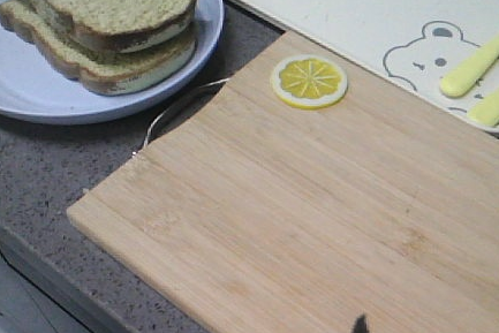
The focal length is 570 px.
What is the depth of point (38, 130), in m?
0.420
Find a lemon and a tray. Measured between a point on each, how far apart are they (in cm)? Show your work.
Lemon: at (308, 82), depth ~ 43.0 cm
Tray: at (402, 22), depth ~ 49.9 cm
Offset in the image plane ~ 11.2 cm
Depth offset = 49.9 - 43.0 = 6.9 cm
Distance = sqrt(offset in the image plane**2 + depth offset**2) = sqrt(11.2**2 + 6.9**2) = 13.2 cm
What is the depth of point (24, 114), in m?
0.391
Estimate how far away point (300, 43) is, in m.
0.458
